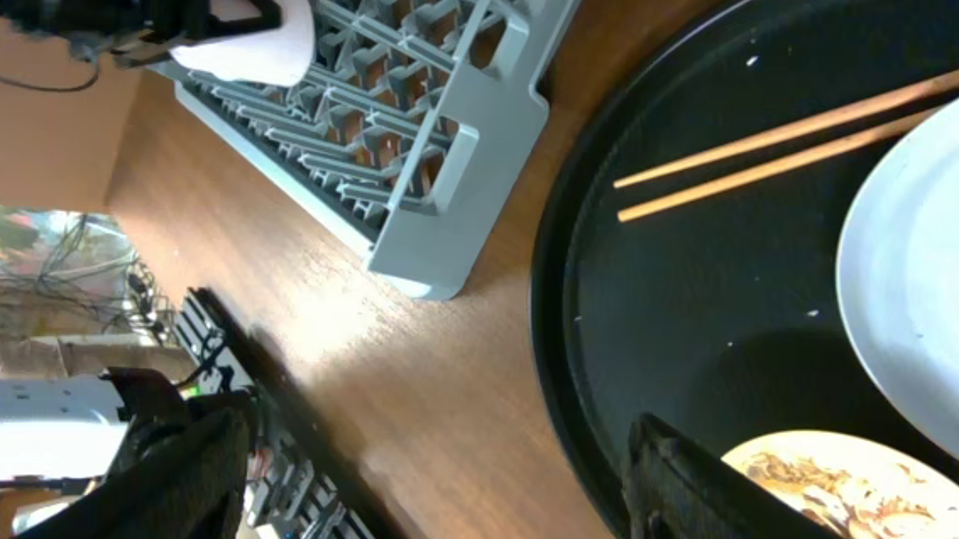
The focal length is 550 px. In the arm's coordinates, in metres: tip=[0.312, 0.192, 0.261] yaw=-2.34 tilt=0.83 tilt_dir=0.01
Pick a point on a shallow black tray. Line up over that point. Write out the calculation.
Shallow black tray: pixel (685, 323)
Where the gripper would land: (727, 351)
Error right in the picture ~ -0.022 m
Error up in the picture ~ 0.015 m
Picture right, in the arm's axes = (cos(yaw), sin(yaw)) = (cos(-2.34), sin(-2.34)) = (-0.696, -0.718)
Picture up, in the arm's axes = (-sin(yaw), cos(yaw)) = (0.718, -0.696)
Move = error right * picture right + error up * picture up = -0.022 * (-0.696, -0.718) + 0.015 * (0.718, -0.696) = (0.026, 0.005) m
Goal = tip + move = (0.312, 0.192) + (0.026, 0.005) = (0.338, 0.197) m
Length of the move = sqrt(0.026**2 + 0.005**2) = 0.026 m
Already lined up (within 0.02 m)? 0.026 >= 0.02, so no
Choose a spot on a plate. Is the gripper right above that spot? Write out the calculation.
Plate: pixel (907, 247)
Where the gripper would land: (727, 351)
Error right in the picture ~ 0.081 m
Error up in the picture ~ 0.053 m
Picture right, in the arm's axes = (cos(yaw), sin(yaw)) = (cos(-2.34), sin(-2.34)) = (-0.696, -0.718)
Picture up, in the arm's axes = (-sin(yaw), cos(yaw)) = (0.718, -0.696)
Move = error right * picture right + error up * picture up = 0.081 * (-0.696, -0.718) + 0.053 * (0.718, -0.696) = (-0.018, -0.095) m
Goal = tip + move = (0.312, 0.192) + (-0.018, -0.095) = (0.294, 0.097) m
Length of the move = sqrt((-0.018)**2 + (-0.095)**2) = 0.097 m
Lined up (within 0.02 m)? 0.097 >= 0.02, so no
